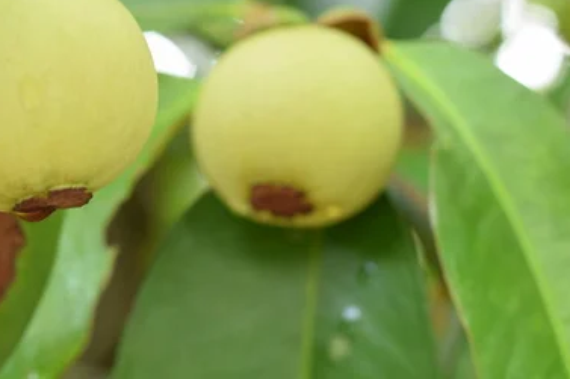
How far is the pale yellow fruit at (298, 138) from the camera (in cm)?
62.9
